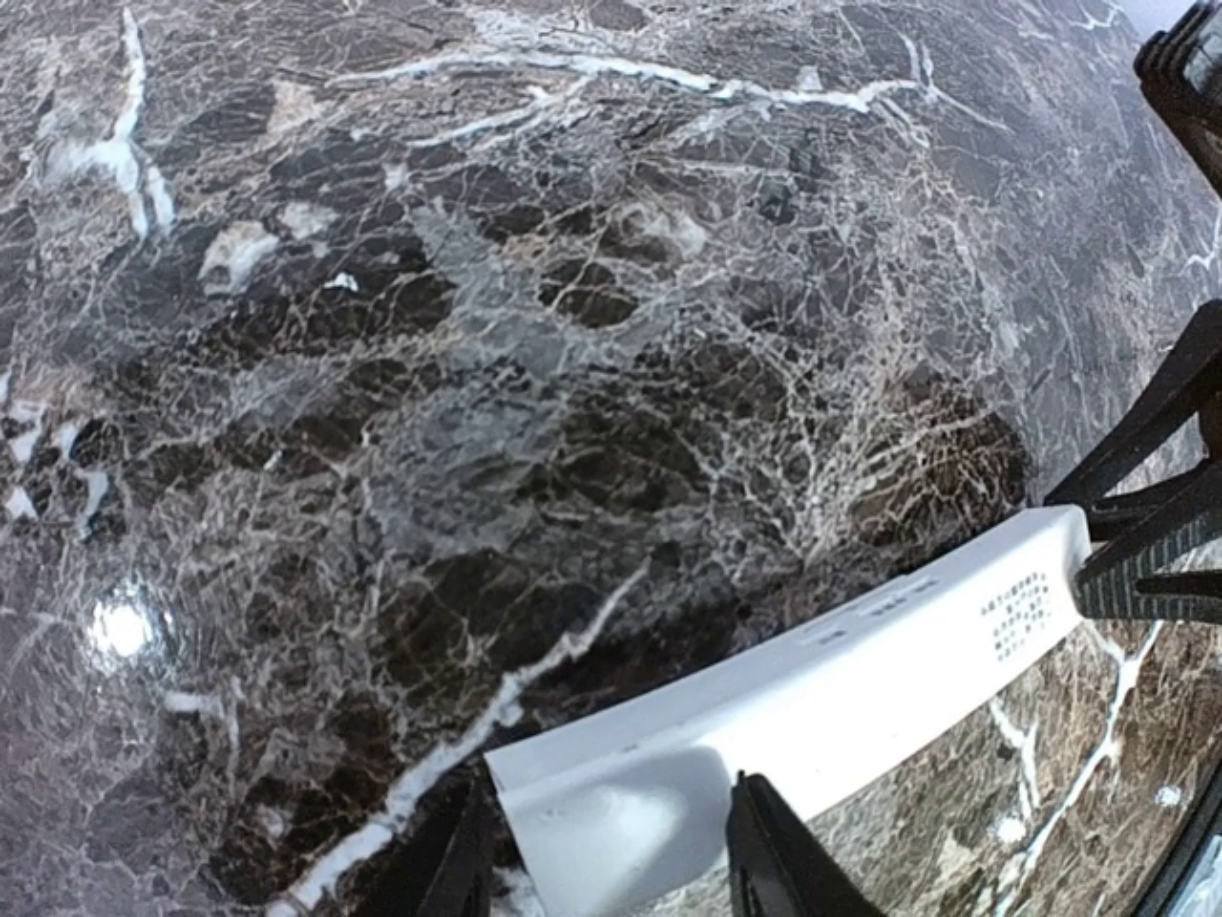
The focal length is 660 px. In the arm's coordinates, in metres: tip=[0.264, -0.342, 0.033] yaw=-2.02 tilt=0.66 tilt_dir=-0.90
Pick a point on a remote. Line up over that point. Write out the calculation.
Remote: at (821, 707)
Where the gripper would land: (610, 808)
Offset right in the picture ≈ 0.037 m
Offset up in the picture ≈ 0.012 m
Picture right, in the arm's axes = (cos(yaw), sin(yaw)) = (cos(-2.02), sin(-2.02)) = (-0.434, -0.901)
Picture up, in the arm's axes = (-sin(yaw), cos(yaw)) = (0.901, -0.434)
Move = offset right * picture right + offset up * picture up = 0.037 * (-0.434, -0.901) + 0.012 * (0.901, -0.434) = (-0.005, -0.039) m
Target = tip + move = (0.264, -0.342) + (-0.005, -0.039) = (0.259, -0.381) m
Length of the move = sqrt((-0.005)^2 + (-0.039)^2) = 0.039 m
Lined up already (within 0.02 m)? 0.039 >= 0.02, so no
